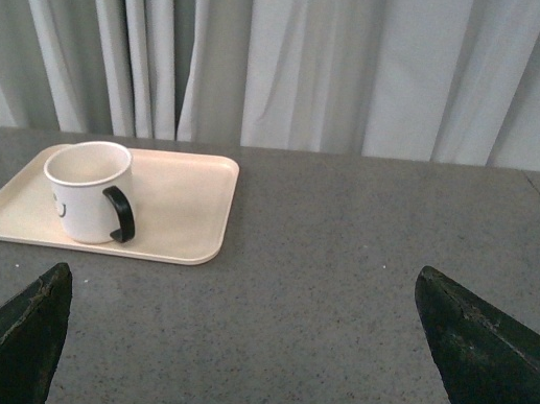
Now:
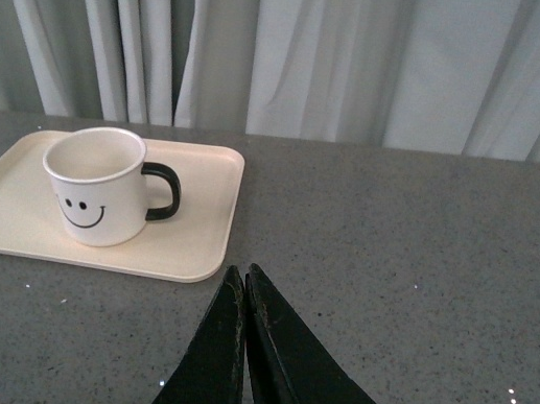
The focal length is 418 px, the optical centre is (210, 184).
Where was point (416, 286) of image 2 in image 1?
[384, 266]
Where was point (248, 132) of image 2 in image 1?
[242, 144]
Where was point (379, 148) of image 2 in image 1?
[358, 157]
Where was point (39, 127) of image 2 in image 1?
[56, 142]
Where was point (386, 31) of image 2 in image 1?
[359, 55]
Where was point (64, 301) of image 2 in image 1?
[86, 281]
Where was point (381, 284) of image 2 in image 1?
[355, 265]
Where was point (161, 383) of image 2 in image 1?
[170, 341]
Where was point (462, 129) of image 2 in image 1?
[428, 139]
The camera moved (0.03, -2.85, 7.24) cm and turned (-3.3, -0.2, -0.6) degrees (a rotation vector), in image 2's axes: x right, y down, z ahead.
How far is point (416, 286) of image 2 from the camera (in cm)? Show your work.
Match in image 1: (384, 266)
Lens distortion: small
Corrected for the turn = (384, 266) rotated by (3.3, 0.2, 0.6) degrees = (383, 243)
Shift in y = 243 - 286 = -43 px
Pixels from centre = 243 - 184 = 59 px
Depth = (focal length × move down - pixels from centre × move ahead) / shift = (418 × (-2.85) - 59 × 7.24) / (-43) = (-1191.3 - 427.16) / (-43) = -1618.46 / (-43) = 37.6 cm
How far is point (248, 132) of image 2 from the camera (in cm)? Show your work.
Match in image 1: (242, 144)
Lens distortion: small
Corrected for the turn = (242, 144) rotated by (3.3, 0.2, 0.6) degrees = (244, 120)
Shift in y = 120 - 132 = -12 px
Pixels from centre = 120 - 184 = -64 px
Depth = (focal length × move down - pixels from centre × move ahead) / shift = (418 × (-2.85) - (-64) × 7.24) / (-12) = (-1191.3 - (-463.36)) / (-12) = -727.94 / (-12) = 60.7 cm
